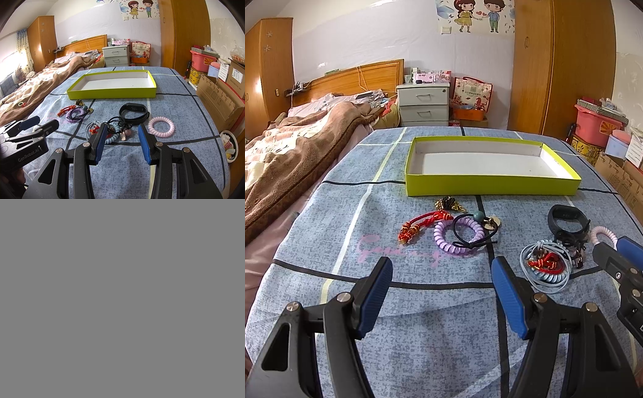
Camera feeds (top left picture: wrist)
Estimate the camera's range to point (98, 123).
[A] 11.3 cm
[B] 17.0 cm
[B]

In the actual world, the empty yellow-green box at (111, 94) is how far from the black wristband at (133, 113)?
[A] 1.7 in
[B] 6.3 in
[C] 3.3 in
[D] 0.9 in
[C]

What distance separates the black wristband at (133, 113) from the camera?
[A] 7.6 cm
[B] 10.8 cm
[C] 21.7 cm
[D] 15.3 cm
[C]

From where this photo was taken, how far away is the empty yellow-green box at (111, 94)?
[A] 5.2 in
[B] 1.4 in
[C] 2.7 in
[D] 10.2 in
[D]

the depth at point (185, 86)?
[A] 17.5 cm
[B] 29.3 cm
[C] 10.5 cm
[B]

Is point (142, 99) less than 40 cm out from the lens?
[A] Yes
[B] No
[A]

